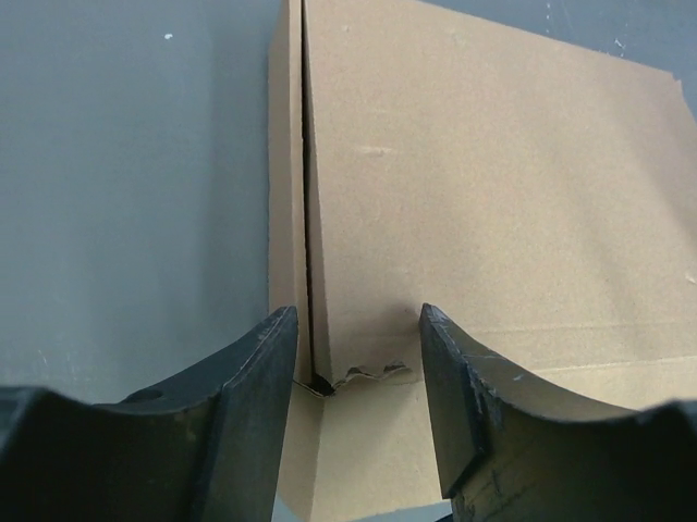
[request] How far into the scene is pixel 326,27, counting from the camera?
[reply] Roughly 186 mm.
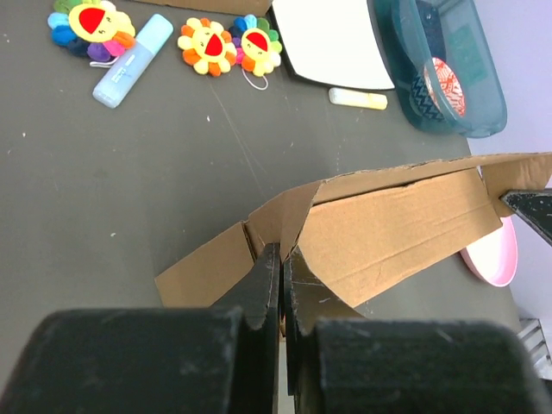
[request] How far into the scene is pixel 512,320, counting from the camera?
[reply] Roughly 647 mm.
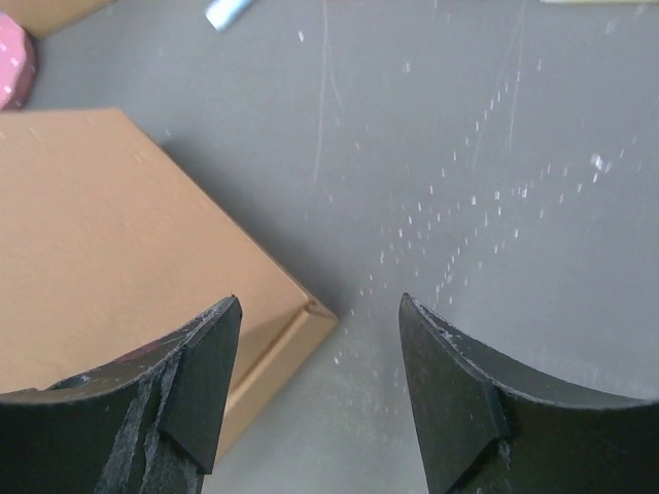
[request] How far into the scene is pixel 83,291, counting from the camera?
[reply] Roughly 203 mm.
